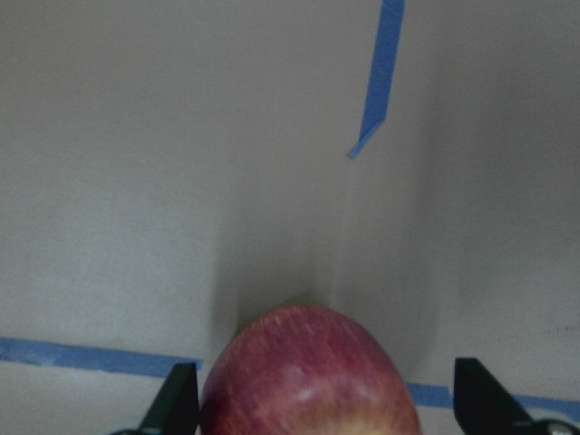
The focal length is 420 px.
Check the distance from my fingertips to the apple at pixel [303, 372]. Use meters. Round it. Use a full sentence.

Distance from the claw tips to the apple at pixel [303, 372] is estimated at 0.03 m.

